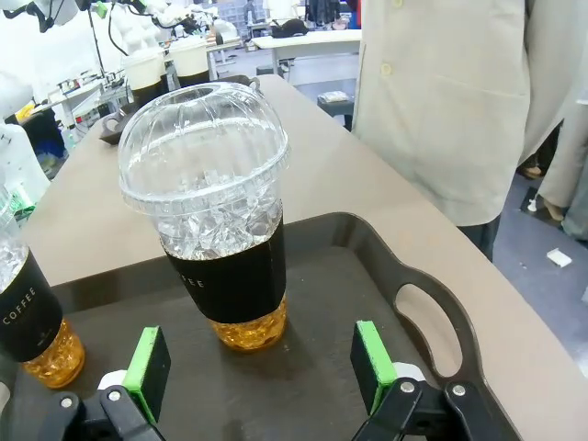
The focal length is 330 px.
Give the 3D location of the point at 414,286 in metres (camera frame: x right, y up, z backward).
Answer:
(0.101, -0.049, -0.265)

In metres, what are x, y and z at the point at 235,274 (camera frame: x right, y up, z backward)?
(-0.032, -0.025, -0.179)

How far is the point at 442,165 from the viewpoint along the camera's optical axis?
465 mm

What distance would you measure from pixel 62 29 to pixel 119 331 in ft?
8.689

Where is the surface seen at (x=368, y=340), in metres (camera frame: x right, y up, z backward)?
(0.026, -0.039, -0.111)

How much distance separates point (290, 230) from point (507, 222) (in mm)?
1796

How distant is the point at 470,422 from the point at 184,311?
0.253m

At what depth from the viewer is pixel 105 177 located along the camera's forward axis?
0.528 m

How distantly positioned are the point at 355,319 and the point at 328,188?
20.0 centimetres

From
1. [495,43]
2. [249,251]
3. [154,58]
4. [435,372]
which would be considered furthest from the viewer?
[154,58]

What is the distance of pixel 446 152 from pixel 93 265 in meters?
0.498

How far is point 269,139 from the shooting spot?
15.6 cm

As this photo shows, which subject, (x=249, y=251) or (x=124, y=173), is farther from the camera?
(x=249, y=251)

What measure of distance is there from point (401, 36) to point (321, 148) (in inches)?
8.39

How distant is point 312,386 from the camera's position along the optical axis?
214mm

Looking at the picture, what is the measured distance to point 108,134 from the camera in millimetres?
671

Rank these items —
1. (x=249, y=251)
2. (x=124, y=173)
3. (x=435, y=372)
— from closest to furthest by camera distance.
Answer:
(x=124, y=173) < (x=249, y=251) < (x=435, y=372)

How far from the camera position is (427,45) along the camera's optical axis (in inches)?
15.02

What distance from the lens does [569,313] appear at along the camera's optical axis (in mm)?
1114

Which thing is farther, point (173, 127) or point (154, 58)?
point (154, 58)

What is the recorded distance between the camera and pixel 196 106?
0.147 metres

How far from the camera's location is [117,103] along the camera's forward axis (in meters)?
2.164

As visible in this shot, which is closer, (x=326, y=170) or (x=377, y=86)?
(x=326, y=170)
